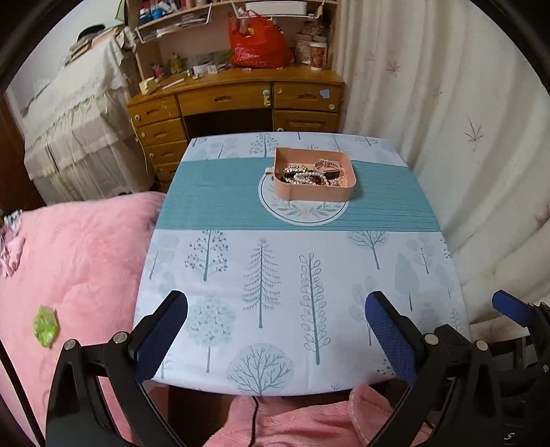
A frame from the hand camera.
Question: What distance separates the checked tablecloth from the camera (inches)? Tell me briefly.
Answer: No checked tablecloth in view, so I can't say.

Question: Is a shallow pink rectangular tray visible? True or false?
Answer: True

Question: How far does the camera sit from the square worktop at x=240, y=275 (inches)? Tell me briefly.
Answer: Close to 14.1 inches.

